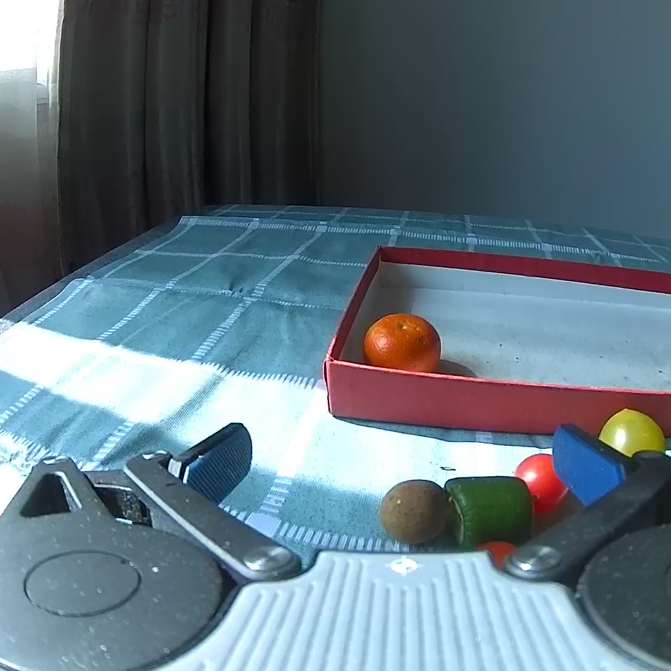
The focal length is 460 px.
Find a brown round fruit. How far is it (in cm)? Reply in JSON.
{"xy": [412, 509], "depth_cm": 15.7}
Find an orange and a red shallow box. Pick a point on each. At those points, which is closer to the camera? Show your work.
Orange: at (402, 342), depth ≈ 24.7 cm
Red shallow box: at (564, 404), depth ≈ 21.3 cm
Comparison: 21.3 < 24.7
Closer: red shallow box
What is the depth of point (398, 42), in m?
1.127
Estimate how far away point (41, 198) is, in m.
0.580
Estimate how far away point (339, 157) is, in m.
1.310
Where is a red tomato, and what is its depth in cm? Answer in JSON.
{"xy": [540, 481], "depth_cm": 17.3}
